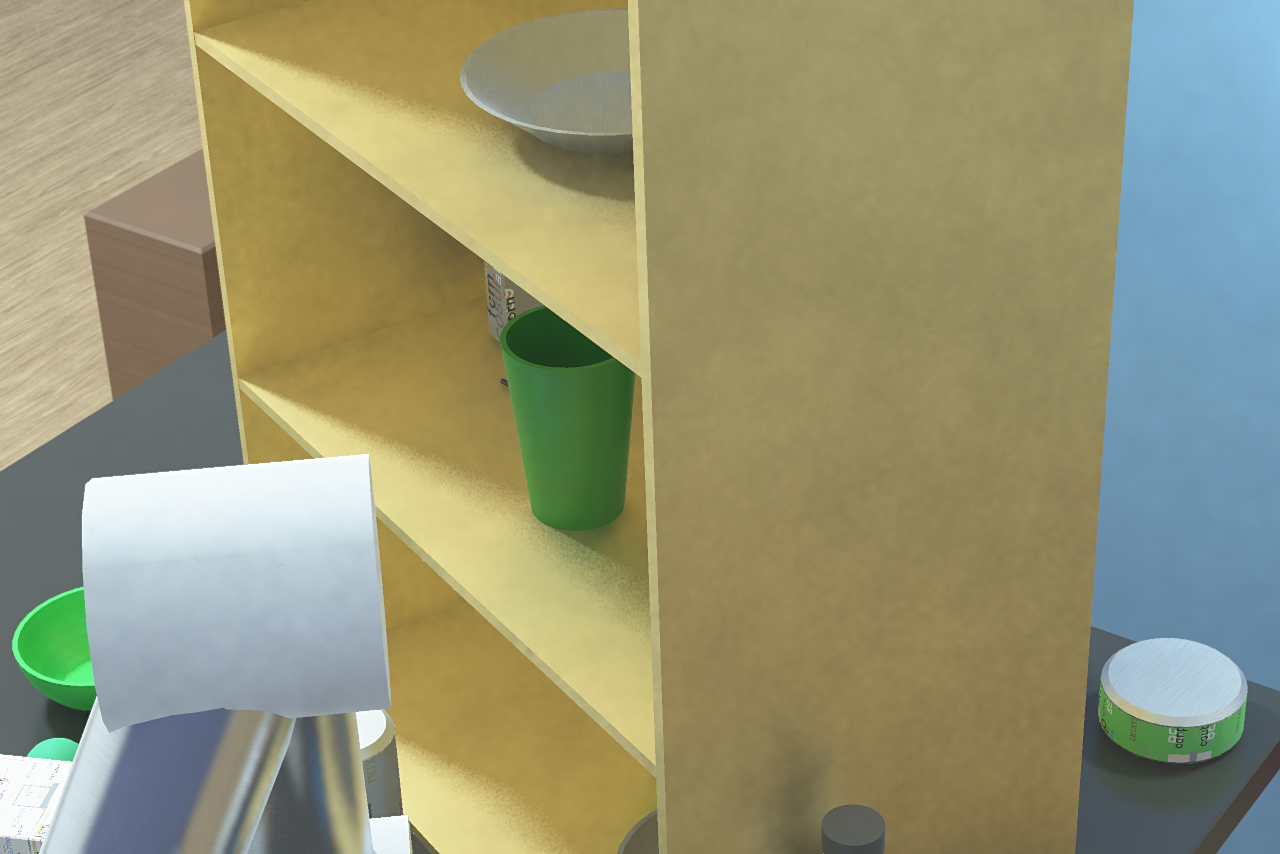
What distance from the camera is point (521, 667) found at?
1.658 m

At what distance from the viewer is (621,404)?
1.366 meters

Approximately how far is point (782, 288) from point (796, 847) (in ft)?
1.020

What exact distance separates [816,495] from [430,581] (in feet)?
1.767

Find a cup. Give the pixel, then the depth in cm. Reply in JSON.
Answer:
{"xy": [568, 420], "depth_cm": 135.6}

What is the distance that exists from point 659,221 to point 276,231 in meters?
0.484

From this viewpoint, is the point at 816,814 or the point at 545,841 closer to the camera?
the point at 816,814

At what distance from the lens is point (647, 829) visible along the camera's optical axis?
1489mm

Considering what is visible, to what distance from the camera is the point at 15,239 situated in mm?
4054

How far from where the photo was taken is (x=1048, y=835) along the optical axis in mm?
1416

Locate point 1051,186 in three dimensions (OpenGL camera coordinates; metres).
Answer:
(0.184, 0.107, -1.202)

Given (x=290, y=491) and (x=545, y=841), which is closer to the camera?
(x=290, y=491)

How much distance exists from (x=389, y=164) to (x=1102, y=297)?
13.53 inches

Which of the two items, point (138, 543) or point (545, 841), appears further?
point (545, 841)

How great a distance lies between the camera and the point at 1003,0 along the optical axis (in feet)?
3.729

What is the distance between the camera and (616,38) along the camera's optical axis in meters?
1.372

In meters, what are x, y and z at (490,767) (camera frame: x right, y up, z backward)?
(-0.088, -0.199, -1.576)

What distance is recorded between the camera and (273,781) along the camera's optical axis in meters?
1.153
